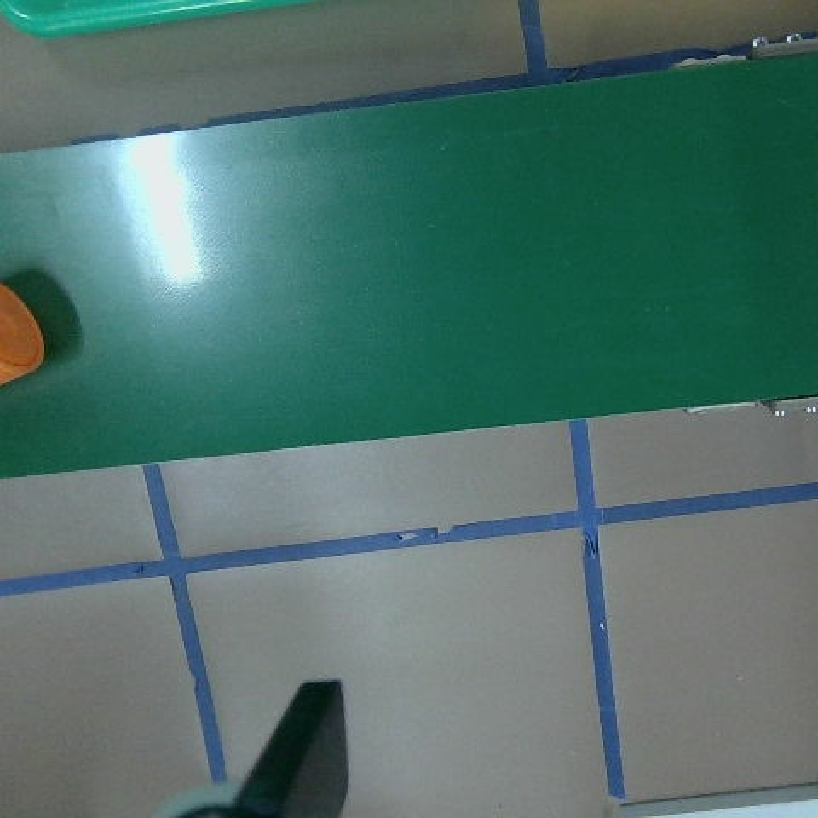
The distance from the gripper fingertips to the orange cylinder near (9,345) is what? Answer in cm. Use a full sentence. From the fingertips, the distance to the orange cylinder near (9,345) comes to 32.0 cm.
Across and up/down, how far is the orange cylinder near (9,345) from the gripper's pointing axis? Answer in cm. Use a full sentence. To center the orange cylinder near (9,345) on the tool axis, the gripper moves 24.1 cm left and 6.4 cm up.
